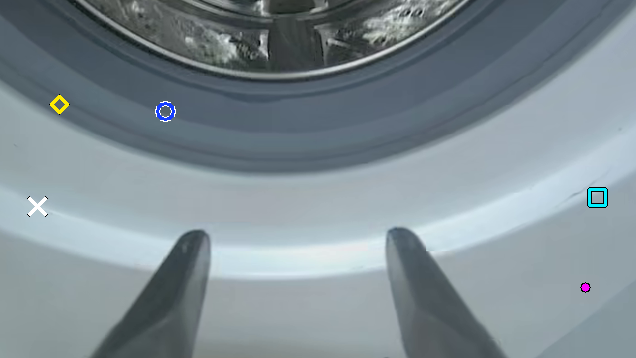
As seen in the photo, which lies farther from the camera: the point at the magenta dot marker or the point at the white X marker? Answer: point at the magenta dot marker
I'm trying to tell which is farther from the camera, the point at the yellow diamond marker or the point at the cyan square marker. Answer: point at the cyan square marker
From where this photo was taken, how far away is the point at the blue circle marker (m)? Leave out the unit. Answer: 0.236
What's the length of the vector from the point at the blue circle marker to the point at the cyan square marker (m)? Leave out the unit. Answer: 0.249
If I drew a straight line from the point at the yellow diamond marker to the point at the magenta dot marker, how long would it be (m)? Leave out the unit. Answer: 0.374
